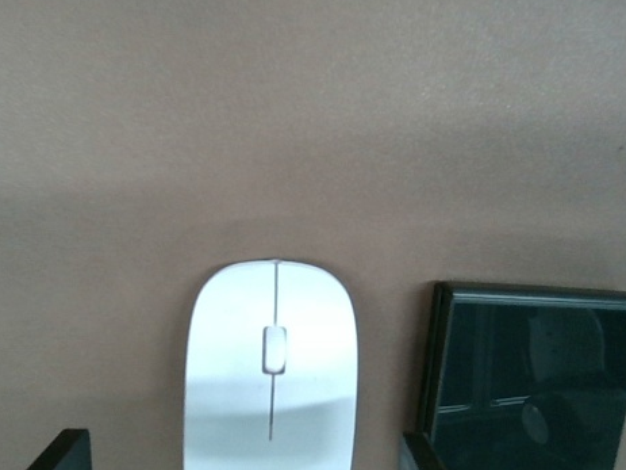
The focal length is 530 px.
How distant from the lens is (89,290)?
0.178 m

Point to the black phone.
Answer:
[537,393]

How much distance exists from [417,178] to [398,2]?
0.188 ft

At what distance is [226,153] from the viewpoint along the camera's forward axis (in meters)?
0.177

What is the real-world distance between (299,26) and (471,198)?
0.272ft

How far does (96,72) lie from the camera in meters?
0.167

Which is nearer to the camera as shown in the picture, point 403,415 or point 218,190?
point 218,190

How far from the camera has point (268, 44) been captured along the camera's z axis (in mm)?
173

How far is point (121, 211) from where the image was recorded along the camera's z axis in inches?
6.91

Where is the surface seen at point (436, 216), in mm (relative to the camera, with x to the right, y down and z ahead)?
(43, -6, 189)

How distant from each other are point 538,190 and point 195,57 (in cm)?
12.7

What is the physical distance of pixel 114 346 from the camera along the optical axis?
183 mm

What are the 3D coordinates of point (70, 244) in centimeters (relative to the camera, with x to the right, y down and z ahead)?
(-8.3, 0.3, 17.5)

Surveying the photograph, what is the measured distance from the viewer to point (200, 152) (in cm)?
17.6

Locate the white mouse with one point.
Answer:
(271,405)

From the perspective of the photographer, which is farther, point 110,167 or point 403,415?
point 403,415

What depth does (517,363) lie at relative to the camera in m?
0.187

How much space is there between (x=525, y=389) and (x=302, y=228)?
0.098 meters
